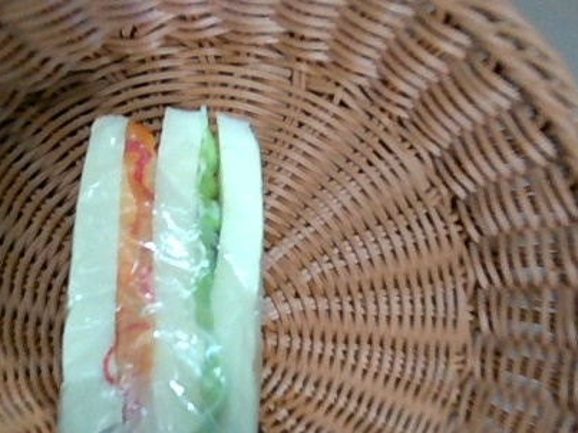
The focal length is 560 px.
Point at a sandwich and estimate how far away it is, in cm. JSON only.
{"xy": [159, 301], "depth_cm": 12.8}
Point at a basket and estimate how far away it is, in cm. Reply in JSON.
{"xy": [436, 244], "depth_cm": 22.3}
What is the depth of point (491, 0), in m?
0.171
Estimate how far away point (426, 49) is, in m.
0.188
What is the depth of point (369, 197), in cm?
21.8
